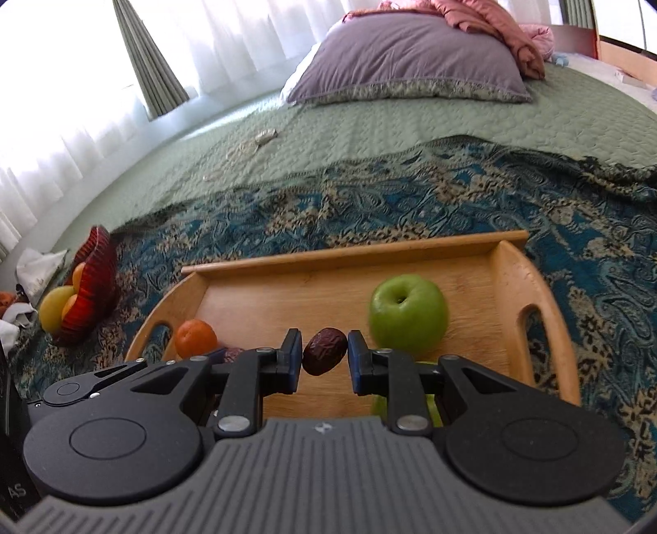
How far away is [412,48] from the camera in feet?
1.973

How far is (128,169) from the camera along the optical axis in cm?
126.4

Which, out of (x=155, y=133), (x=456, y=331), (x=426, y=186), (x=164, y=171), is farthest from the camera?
(x=155, y=133)

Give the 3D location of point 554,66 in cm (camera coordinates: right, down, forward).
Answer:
(81.4, -69.9, 68.5)

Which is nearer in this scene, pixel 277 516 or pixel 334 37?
pixel 277 516

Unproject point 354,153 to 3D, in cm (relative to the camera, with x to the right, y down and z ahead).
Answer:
(4.8, -18.6, 50.0)

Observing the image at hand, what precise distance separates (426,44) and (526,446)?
816 mm

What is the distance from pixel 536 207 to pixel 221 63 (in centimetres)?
161.1

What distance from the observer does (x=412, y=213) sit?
33.5 centimetres

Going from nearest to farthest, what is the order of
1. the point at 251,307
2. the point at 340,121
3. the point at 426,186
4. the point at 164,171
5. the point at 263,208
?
the point at 251,307, the point at 426,186, the point at 263,208, the point at 340,121, the point at 164,171

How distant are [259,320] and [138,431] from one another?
231mm

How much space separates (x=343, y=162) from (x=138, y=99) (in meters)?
1.501

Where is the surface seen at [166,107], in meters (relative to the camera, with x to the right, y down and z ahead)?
(-0.835, -0.813, 1.305)

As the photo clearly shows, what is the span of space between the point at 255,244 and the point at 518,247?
296mm

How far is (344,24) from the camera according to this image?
28.78 inches

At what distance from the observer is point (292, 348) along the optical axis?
0.355 feet

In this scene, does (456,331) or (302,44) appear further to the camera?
(302,44)

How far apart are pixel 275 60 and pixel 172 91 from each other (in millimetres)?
564

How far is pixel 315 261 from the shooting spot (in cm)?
29.2

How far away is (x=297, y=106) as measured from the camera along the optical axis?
915 mm

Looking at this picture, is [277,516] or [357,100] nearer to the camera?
[277,516]

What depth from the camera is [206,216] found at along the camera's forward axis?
0.492 meters

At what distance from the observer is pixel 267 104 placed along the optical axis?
1.125 m
